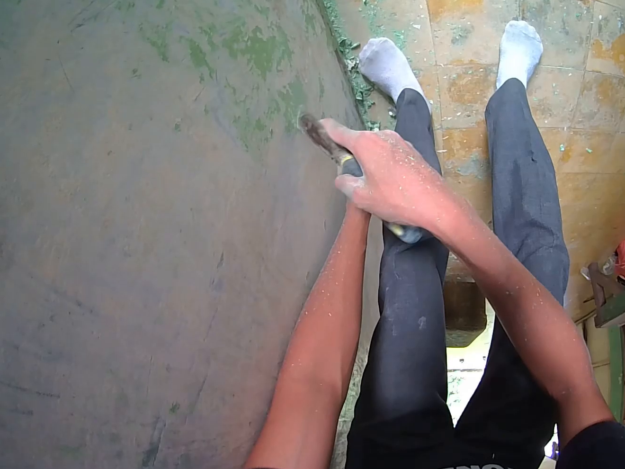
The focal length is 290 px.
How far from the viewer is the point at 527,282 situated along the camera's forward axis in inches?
7.82

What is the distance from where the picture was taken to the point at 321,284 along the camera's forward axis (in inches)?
12.56

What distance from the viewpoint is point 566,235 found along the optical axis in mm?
973

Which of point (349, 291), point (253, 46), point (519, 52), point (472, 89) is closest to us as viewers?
point (253, 46)

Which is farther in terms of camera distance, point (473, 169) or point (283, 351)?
point (473, 169)

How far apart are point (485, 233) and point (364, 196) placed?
0.108 m

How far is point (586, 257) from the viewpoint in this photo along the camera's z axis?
107.8 centimetres

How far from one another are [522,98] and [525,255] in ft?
1.050

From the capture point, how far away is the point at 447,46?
477 millimetres

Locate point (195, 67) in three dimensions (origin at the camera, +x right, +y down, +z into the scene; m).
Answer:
(-0.089, -0.122, 0.177)

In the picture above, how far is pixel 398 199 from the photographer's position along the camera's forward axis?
0.741ft

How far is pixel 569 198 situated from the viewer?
0.757m

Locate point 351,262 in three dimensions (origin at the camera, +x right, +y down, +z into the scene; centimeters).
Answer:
(4.5, 3.3, 33.6)

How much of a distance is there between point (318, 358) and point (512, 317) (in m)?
0.182

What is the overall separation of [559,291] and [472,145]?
1.762 feet

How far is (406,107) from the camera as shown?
1.741ft

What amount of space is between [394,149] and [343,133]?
0.057 metres

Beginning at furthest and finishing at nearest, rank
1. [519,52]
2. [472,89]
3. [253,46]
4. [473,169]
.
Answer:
[473,169] → [472,89] → [519,52] → [253,46]

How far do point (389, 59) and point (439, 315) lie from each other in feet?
1.685

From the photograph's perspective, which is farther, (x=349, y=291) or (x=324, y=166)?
(x=324, y=166)

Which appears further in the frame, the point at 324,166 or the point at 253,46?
the point at 324,166

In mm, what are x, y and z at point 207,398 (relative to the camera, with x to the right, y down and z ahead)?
(-78, 118, 177)

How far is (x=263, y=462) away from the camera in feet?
0.570
